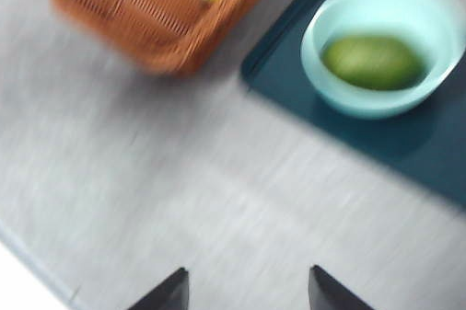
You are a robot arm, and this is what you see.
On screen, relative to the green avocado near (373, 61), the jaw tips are lower.
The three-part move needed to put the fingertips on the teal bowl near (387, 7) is 122 mm to the right, 81 mm up and 288 mm forward.
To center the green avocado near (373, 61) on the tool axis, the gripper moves 101 mm to the right and 41 mm up.
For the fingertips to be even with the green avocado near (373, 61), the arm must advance 243 mm.
